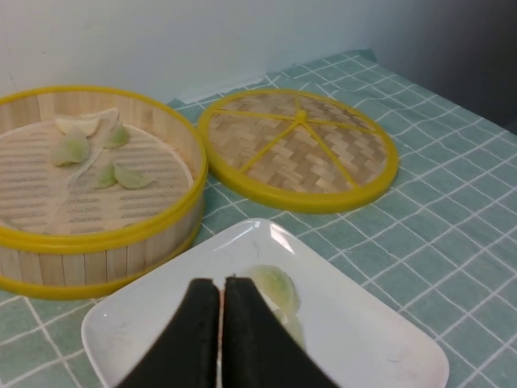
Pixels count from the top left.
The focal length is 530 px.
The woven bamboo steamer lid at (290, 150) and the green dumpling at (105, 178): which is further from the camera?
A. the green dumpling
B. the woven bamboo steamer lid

B.

